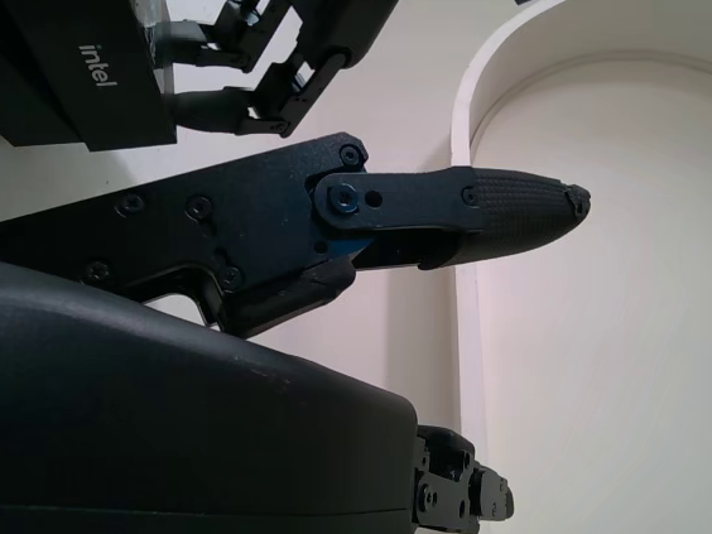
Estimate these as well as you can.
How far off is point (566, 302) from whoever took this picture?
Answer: 958 mm
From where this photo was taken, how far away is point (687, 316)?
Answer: 920 mm
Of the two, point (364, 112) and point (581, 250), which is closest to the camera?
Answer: Point (581, 250)
